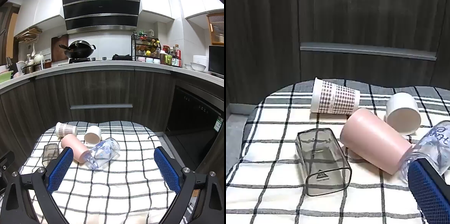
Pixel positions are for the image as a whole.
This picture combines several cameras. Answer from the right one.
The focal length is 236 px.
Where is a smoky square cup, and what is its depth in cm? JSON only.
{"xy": [322, 161], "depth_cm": 33.6}
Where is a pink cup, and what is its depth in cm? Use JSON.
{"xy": [374, 140], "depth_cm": 34.8}
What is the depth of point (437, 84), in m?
0.97
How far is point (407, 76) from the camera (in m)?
0.97
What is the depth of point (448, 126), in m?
0.34
